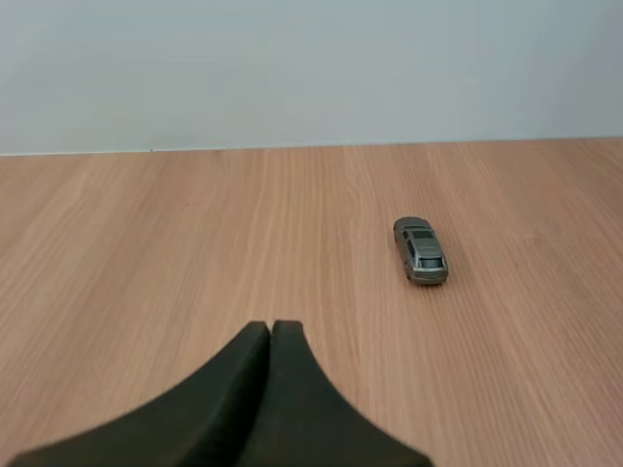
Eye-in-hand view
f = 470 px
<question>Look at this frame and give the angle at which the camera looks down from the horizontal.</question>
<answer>37 deg</answer>
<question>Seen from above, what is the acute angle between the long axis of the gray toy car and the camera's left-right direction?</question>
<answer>84 deg</answer>
